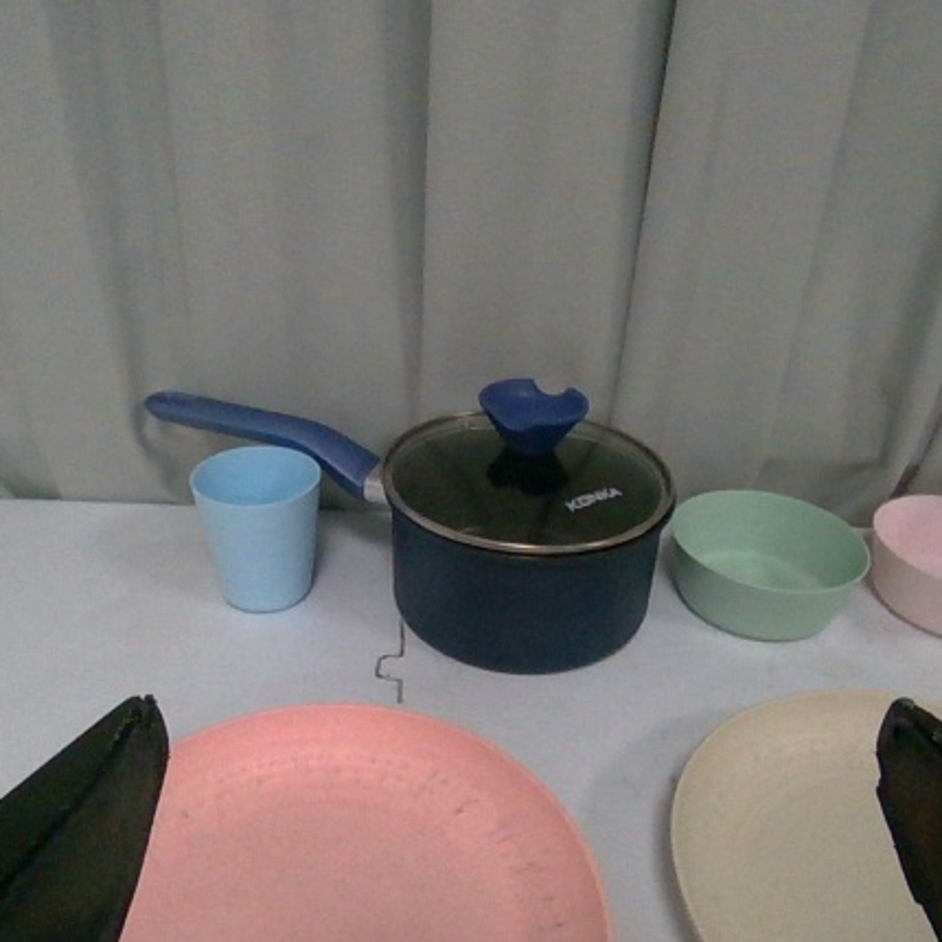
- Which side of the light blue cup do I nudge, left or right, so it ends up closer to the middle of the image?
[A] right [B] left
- [B] left
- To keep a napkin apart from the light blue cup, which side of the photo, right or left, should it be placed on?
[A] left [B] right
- [B] right
